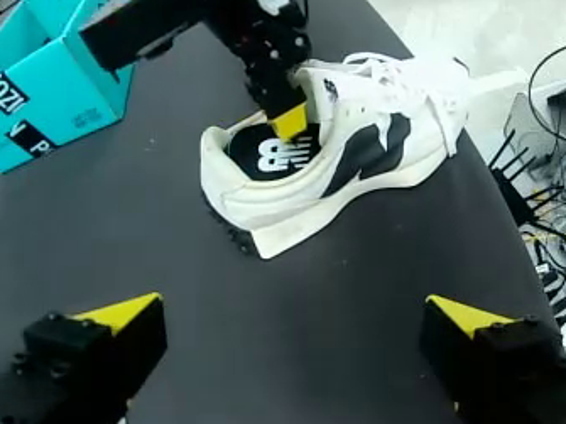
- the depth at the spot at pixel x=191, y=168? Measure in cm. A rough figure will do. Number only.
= 39
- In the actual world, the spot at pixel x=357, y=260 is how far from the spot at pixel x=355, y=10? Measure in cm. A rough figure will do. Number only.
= 39
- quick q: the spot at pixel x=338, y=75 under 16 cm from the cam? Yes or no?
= No
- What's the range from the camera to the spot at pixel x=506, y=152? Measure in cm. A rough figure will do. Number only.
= 99
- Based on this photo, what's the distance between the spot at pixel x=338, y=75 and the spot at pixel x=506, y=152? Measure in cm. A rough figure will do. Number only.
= 101
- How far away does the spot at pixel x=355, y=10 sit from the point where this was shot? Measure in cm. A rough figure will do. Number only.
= 47
